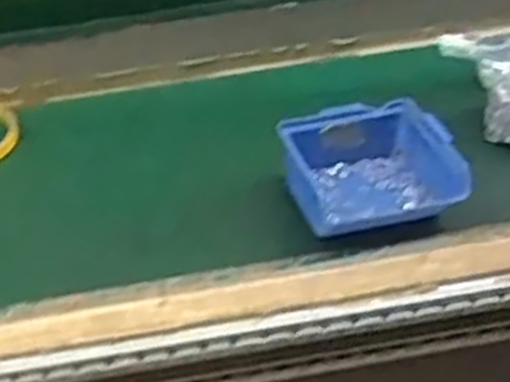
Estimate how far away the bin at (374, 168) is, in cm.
61.3
